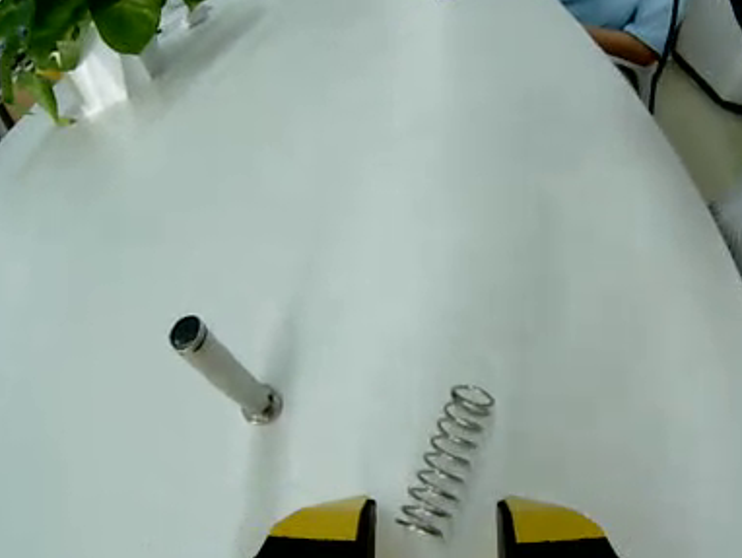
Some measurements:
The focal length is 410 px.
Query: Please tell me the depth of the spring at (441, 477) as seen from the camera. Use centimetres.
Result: around 13.3 cm
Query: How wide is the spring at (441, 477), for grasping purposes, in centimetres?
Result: around 1.6 cm
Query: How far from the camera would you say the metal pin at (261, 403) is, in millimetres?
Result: around 142 mm
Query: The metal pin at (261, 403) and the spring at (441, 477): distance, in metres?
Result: around 0.071 m
